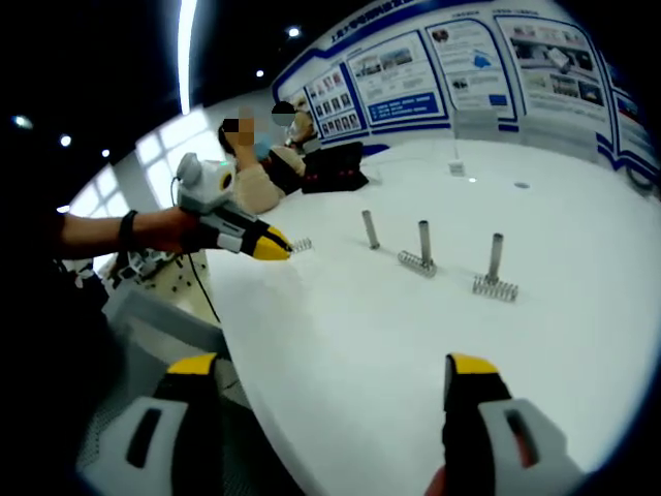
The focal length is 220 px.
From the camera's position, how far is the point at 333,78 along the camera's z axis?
2361 mm

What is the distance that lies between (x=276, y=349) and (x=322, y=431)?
10.7 cm

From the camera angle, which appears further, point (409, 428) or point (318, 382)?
point (318, 382)

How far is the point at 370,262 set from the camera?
291 millimetres

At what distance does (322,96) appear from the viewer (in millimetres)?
2762

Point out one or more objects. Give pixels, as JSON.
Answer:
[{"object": "ceiling strip light", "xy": [187, 47]}]

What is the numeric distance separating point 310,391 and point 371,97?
9.809ft

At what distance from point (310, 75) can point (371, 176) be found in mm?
3342

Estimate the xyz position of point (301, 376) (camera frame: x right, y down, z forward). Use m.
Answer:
(-0.031, 0.113, 0.179)

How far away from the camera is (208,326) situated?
0.863ft

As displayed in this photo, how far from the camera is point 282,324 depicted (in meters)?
0.244

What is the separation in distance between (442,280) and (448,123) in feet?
7.554

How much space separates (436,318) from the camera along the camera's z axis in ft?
0.607

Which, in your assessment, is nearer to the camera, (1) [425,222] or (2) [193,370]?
(2) [193,370]

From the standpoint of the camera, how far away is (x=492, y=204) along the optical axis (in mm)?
309

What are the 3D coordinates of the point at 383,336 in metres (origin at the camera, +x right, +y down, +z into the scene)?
(0.047, 0.076, 0.191)

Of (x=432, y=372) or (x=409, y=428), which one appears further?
(x=432, y=372)

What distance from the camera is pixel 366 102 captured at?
7.596 feet
